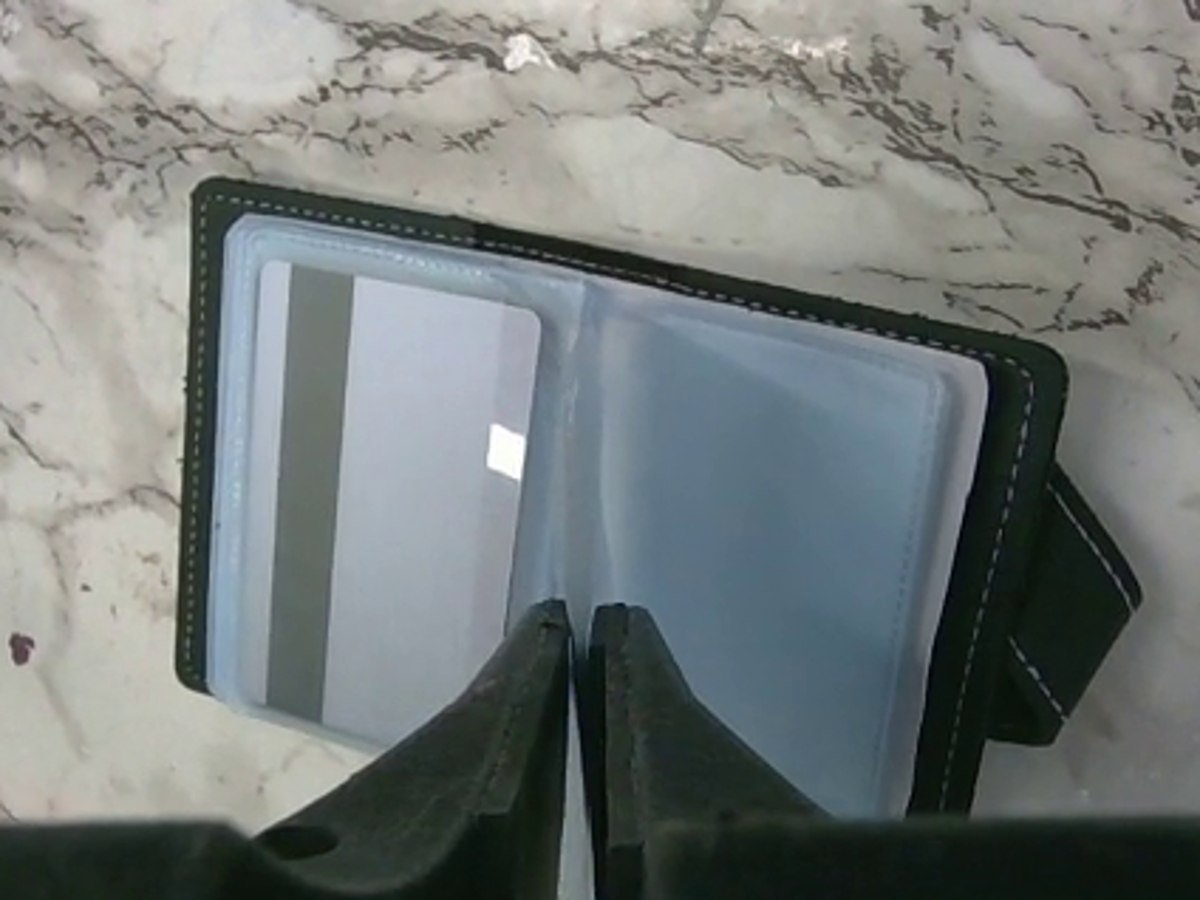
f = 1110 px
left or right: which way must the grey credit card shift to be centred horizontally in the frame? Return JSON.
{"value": "right"}
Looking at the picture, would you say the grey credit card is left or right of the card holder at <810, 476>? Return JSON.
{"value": "left"}
